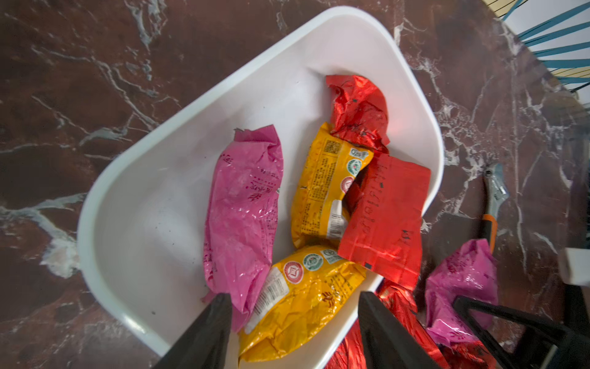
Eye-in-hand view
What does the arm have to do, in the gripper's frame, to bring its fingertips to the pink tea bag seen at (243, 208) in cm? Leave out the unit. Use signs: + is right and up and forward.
(-3, +1, +5)
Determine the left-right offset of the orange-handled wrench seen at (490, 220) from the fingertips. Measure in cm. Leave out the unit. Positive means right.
+30
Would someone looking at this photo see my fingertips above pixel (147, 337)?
yes
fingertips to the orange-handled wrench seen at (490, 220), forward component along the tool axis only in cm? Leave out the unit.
19
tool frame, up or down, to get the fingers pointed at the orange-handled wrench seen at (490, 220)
down
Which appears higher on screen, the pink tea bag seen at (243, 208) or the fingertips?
the pink tea bag seen at (243, 208)
